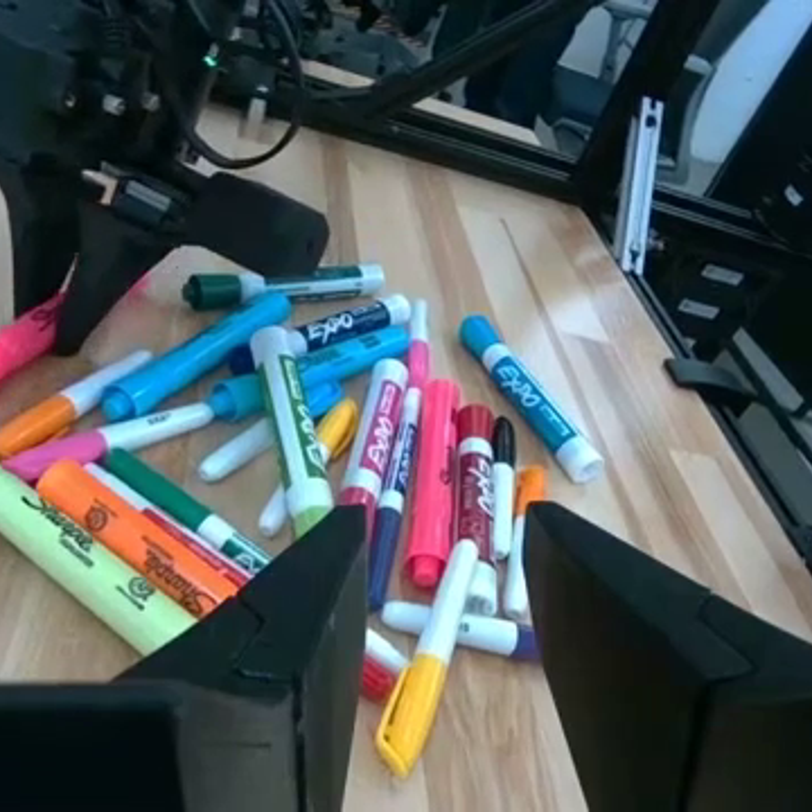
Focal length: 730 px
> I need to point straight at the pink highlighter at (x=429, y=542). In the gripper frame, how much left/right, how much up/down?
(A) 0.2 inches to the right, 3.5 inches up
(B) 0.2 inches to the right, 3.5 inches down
(B) 0.2 inches to the right, 3.5 inches down
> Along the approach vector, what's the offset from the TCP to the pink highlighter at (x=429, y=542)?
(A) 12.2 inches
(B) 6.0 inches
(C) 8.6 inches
(B) 6.0 inches
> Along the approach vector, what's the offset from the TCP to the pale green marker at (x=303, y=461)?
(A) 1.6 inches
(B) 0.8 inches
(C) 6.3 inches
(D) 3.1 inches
(C) 6.3 inches
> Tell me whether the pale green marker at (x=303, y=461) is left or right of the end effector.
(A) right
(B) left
(B) left
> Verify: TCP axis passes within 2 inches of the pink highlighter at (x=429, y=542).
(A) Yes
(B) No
(B) No
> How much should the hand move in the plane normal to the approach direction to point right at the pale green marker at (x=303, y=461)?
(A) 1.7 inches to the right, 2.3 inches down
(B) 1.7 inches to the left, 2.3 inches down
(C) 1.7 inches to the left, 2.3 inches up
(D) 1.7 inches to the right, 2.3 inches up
(B) 1.7 inches to the left, 2.3 inches down
